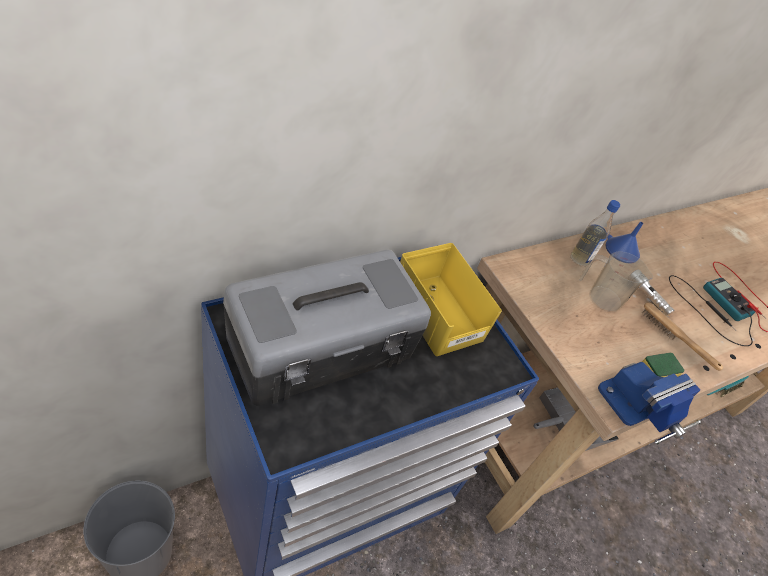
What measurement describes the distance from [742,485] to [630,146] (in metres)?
1.669

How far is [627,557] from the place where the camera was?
223.0cm

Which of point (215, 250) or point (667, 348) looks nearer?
point (215, 250)

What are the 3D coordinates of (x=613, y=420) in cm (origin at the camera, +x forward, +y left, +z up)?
(152.8, -57.8, -33.4)

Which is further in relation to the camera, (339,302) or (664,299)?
(664,299)

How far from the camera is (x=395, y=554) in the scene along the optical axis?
2071 millimetres

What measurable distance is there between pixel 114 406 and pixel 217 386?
1.037 feet

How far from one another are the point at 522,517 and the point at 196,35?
6.496 feet

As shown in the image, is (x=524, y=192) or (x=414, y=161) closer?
(x=414, y=161)

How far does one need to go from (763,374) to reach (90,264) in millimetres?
2647

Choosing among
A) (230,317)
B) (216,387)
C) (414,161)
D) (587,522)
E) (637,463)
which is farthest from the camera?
(637,463)

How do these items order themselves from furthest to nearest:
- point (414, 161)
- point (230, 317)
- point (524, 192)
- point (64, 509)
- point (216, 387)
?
point (64, 509)
point (524, 192)
point (216, 387)
point (414, 161)
point (230, 317)

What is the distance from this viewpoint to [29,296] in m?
1.166

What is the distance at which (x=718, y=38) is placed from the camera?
154.7 cm

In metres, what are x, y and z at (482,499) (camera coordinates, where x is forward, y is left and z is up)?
(2.266, -0.368, -0.791)

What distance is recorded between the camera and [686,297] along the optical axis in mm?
1896

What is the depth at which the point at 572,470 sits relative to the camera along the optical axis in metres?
2.140

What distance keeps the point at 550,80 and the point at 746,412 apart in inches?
86.64

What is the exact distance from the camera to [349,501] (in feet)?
4.588

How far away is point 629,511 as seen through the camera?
2.355m

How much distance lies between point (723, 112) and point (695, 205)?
487 mm

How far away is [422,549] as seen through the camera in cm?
210.0

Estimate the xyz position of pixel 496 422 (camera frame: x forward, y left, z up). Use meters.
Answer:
(1.508, -0.280, -0.335)
